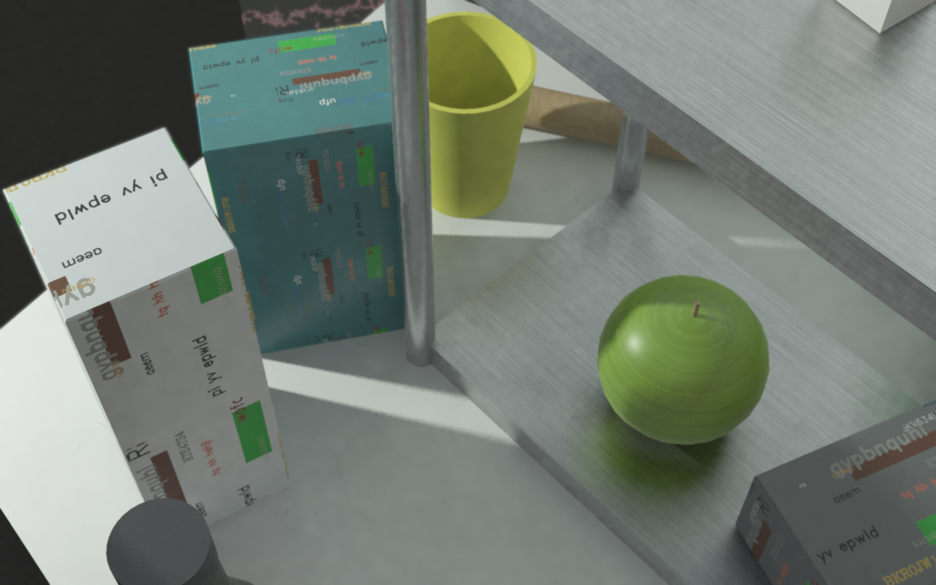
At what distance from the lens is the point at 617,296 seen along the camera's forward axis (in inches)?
27.16

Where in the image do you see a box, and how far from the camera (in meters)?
(306, 179), 0.583 meters

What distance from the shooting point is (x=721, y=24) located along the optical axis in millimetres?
420

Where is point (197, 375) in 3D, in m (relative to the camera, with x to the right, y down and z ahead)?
(-0.112, 0.034, 0.532)

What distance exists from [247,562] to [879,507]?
293 mm

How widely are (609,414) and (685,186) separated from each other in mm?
175

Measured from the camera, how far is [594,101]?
76.3cm

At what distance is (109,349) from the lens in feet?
1.608

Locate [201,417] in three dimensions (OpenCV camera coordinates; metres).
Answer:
(-0.115, 0.054, 0.556)

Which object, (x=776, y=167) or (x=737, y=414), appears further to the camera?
(x=737, y=414)

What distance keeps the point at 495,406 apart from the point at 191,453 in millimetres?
158

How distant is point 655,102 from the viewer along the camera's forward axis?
0.406 metres

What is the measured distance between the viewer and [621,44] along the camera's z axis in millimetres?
414

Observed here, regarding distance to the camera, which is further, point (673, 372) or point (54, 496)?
point (54, 496)

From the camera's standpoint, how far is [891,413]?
649 millimetres

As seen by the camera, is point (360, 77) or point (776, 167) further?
point (360, 77)

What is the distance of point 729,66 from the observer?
0.409 meters

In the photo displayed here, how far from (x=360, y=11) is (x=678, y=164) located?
141.1 cm
